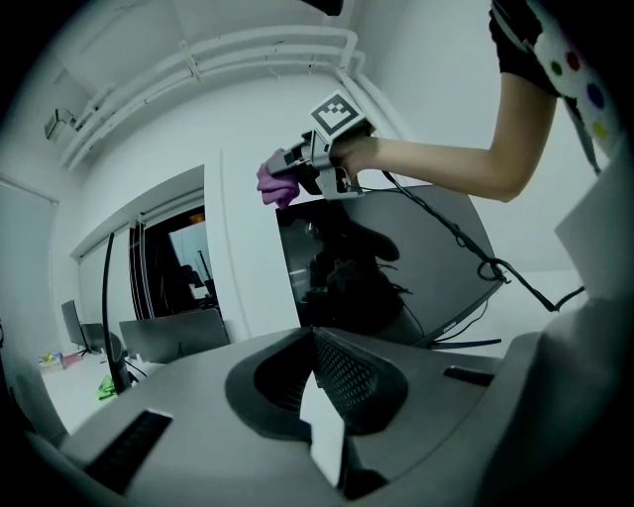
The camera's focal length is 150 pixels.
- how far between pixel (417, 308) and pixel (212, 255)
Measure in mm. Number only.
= 790
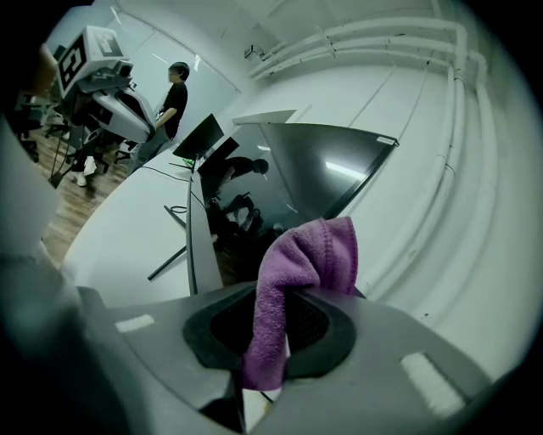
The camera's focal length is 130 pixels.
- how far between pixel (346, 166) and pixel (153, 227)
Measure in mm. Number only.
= 519
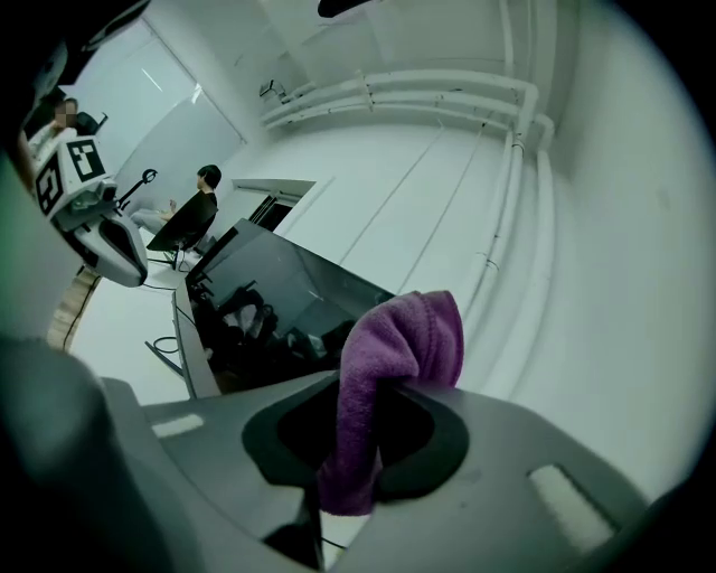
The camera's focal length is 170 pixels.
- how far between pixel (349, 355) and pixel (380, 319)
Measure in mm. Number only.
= 28
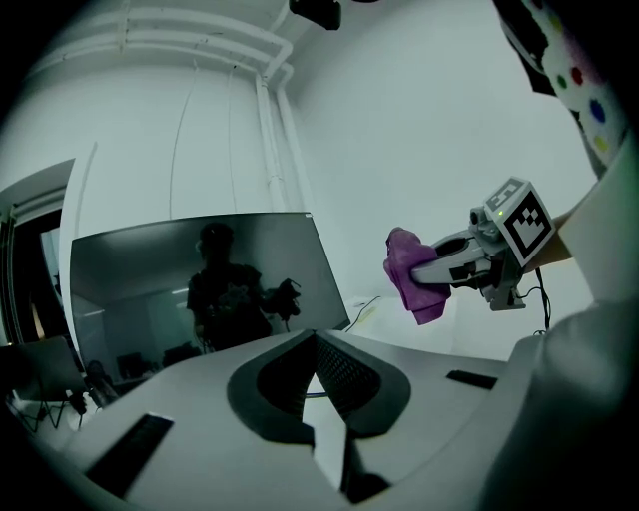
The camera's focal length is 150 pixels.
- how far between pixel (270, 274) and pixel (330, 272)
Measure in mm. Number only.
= 184
